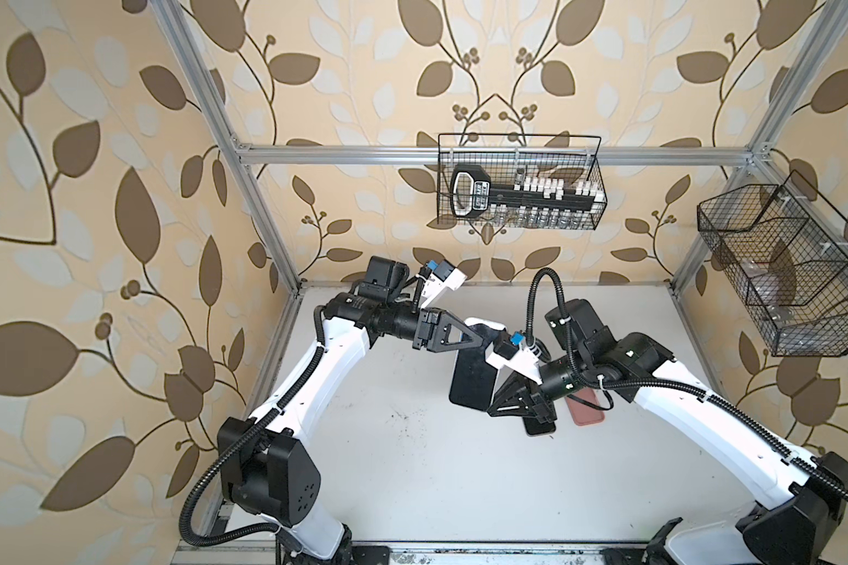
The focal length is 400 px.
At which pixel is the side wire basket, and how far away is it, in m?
(761, 237), 0.879 m
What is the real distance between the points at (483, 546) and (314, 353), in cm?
52.8
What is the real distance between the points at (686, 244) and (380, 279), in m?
0.942
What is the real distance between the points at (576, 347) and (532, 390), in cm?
8.9
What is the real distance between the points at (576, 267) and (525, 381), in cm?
70.5
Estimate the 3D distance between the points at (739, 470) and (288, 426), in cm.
50.5
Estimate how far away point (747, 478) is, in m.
0.444
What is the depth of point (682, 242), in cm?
114.1
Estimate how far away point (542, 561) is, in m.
0.762
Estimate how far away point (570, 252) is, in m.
1.173
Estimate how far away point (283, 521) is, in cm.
45.9
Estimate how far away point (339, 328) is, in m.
0.553
